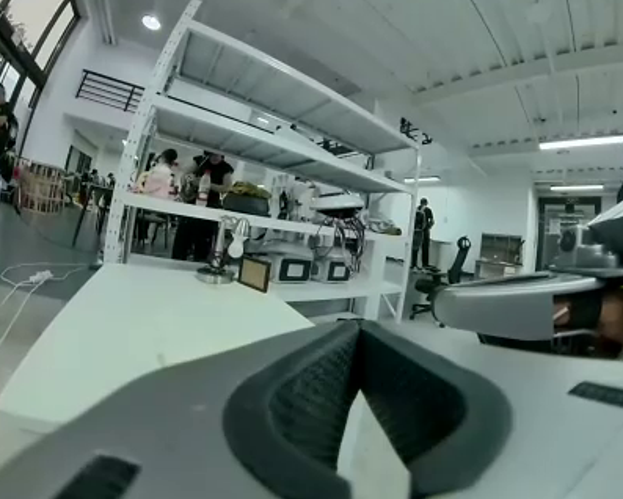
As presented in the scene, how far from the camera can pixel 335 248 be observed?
160.6 centimetres

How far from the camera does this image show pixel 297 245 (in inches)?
60.05

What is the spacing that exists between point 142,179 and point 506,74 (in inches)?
121.46

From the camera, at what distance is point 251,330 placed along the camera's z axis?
1.923 feet

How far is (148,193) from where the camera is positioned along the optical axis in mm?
992

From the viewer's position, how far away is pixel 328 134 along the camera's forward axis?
6.311 ft

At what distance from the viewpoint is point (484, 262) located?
13.896ft

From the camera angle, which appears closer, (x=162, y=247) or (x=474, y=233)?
(x=162, y=247)

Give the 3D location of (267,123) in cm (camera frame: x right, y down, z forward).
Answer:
(-122.2, -317.9, 553.8)

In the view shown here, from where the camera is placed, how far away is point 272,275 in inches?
57.80

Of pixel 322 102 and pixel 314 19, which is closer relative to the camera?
pixel 322 102

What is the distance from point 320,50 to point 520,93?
94.82 inches

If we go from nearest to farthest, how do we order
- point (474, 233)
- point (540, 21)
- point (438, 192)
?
point (540, 21) < point (474, 233) < point (438, 192)

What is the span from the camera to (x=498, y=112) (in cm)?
222.1

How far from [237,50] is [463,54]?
2152 millimetres

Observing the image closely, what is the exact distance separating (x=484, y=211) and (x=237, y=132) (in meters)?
5.171

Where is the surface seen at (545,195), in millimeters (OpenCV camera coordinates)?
(5756, -1092, 4050)

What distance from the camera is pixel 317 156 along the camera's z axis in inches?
49.33

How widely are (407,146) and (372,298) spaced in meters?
1.535

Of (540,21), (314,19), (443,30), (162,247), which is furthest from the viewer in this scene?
(162,247)

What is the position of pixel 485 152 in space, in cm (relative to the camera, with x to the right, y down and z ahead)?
(313.1, -166.1, 329.9)

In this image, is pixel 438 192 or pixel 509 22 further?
pixel 438 192

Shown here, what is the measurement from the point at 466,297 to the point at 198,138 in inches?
63.99
